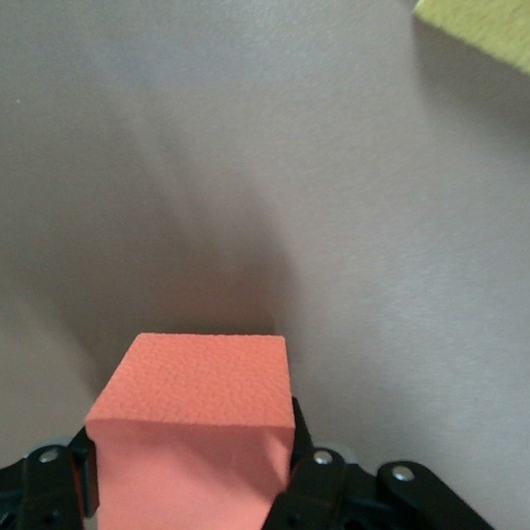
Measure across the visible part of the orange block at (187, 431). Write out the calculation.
Real span ~ 5.9 cm
Edges: (87, 431), (293, 431)
Span in pixels = 293 - 87 = 206 px
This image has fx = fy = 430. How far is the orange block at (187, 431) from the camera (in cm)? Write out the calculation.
Depth = focal length * real span / span in pixels = 430 * 5.9 / 206 = 12.3 cm
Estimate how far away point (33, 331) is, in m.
0.19
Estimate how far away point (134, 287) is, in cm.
18.0
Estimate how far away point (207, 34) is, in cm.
15.5
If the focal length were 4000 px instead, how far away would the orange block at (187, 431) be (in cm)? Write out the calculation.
Depth = focal length * real span / span in pixels = 4000 * 5.9 / 206 = 114.6 cm
